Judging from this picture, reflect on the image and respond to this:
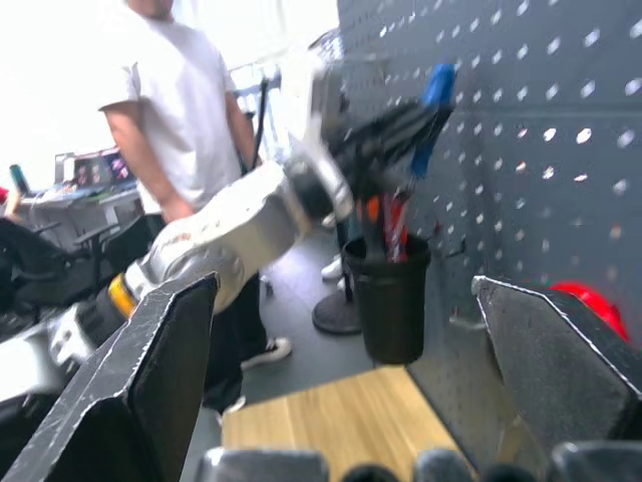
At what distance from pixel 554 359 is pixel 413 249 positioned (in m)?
0.301

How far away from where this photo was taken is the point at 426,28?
1.115ft

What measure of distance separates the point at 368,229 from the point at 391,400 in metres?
0.328

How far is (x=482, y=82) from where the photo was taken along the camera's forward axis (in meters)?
0.289

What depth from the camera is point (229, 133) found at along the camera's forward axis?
3.821 feet

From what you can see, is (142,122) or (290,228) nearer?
(290,228)

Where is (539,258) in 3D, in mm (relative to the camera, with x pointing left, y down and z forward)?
(-156, 12, 278)

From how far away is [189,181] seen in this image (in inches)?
42.84

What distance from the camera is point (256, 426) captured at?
55.7 cm

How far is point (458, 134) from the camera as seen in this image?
0.330 m

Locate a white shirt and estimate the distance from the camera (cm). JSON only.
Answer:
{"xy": [176, 110], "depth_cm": 102.8}

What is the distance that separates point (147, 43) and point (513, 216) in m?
1.004

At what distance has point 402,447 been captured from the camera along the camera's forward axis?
1.605 ft

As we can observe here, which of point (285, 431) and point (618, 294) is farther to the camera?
point (285, 431)

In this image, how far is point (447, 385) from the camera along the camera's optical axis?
484 mm

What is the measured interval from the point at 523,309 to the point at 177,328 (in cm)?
7.1

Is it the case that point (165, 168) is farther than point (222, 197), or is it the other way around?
point (165, 168)

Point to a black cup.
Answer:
(390, 296)

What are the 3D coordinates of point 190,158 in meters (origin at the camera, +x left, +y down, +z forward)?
(0.345, -0.228, 1.076)
